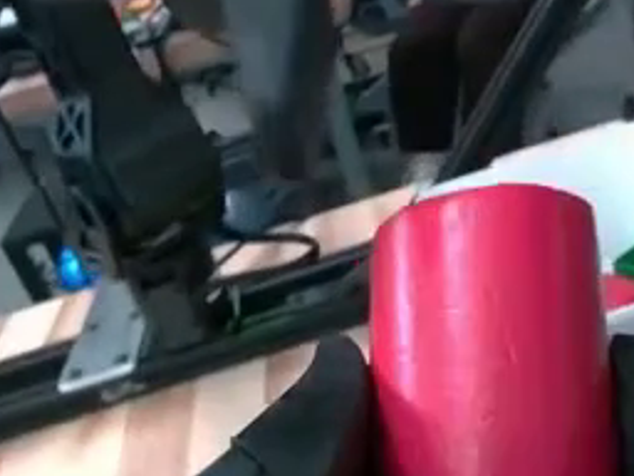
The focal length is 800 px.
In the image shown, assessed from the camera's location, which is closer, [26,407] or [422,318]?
[422,318]

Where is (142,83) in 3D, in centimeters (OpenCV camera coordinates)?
(-9.6, -8.6, 46.2)

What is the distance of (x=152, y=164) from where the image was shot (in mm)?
461

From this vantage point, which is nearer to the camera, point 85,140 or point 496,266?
point 496,266

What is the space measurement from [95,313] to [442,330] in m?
0.53

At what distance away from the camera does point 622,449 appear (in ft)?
0.28

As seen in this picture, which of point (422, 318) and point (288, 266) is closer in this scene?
point (422, 318)

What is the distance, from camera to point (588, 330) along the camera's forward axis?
0.288 ft

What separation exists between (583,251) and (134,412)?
45.0cm

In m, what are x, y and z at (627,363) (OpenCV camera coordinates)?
(0.037, 0.015, 0.093)

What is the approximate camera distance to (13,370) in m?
0.56

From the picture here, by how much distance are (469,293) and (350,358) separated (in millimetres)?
20

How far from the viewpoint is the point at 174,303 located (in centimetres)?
50.4

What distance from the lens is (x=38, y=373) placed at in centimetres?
55.9

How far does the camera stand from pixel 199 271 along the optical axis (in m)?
0.51

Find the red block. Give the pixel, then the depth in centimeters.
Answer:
(496,420), 8.2 centimeters

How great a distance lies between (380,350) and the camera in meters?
0.09

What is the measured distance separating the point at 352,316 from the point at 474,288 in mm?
423
